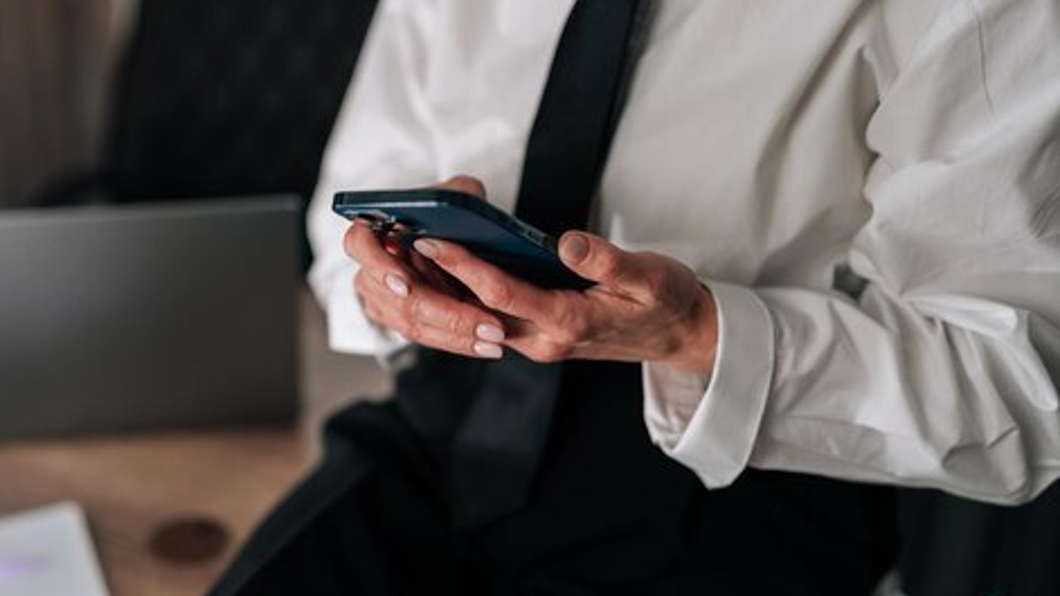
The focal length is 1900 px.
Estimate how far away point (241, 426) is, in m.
1.39
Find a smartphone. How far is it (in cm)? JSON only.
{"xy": [462, 230], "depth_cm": 98.2}
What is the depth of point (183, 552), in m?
1.26
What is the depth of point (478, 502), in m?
1.16
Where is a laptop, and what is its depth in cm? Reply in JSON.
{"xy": [82, 315], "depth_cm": 131.5}
